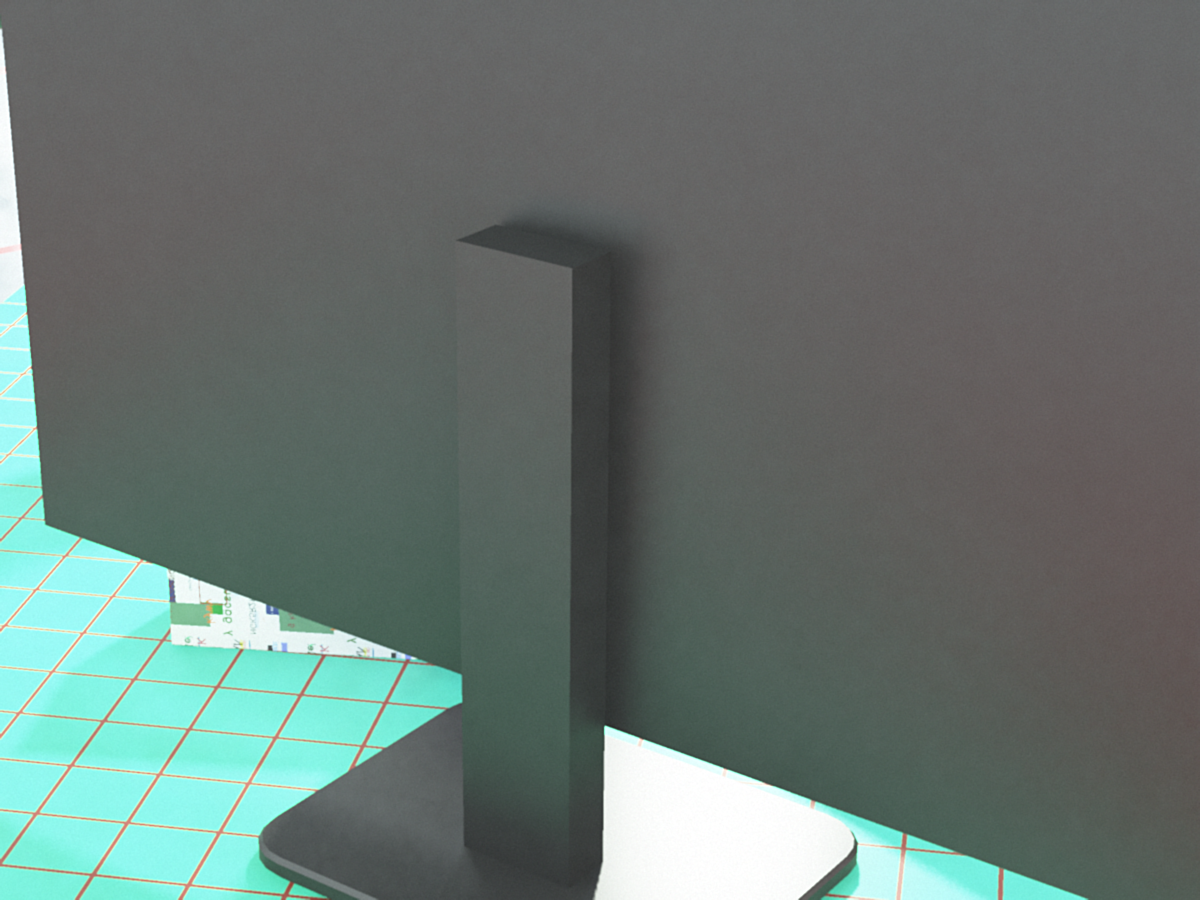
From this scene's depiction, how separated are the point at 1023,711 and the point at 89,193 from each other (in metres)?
0.479

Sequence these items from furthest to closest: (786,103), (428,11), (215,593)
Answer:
(215,593), (428,11), (786,103)

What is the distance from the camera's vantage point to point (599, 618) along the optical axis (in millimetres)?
973

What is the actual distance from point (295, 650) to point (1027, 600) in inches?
18.44

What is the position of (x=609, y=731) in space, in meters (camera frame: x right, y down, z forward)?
(0.004, 0.133, 1.144)

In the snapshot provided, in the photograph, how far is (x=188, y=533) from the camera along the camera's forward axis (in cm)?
111.4

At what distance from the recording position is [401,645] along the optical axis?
105.4cm

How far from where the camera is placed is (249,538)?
1.090 meters

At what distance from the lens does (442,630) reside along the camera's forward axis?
1037mm

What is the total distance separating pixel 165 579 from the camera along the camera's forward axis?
1289mm

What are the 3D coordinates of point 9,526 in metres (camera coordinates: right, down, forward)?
(-0.328, 0.042, 1.348)

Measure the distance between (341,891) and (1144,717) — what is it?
1.140 feet

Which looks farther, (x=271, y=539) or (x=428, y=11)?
(x=271, y=539)

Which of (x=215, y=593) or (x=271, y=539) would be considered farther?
(x=215, y=593)

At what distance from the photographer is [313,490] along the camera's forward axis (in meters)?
1.056

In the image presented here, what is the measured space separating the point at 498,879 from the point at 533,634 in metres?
0.113

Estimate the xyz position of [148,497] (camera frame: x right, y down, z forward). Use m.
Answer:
(-0.209, 0.022, 1.122)

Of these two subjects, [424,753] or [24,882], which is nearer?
[24,882]

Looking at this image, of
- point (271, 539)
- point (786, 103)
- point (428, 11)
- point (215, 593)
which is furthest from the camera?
point (215, 593)

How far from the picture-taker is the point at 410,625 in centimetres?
104.7

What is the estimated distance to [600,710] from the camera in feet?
3.250

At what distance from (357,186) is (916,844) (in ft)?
1.220

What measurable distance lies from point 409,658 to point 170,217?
272 millimetres
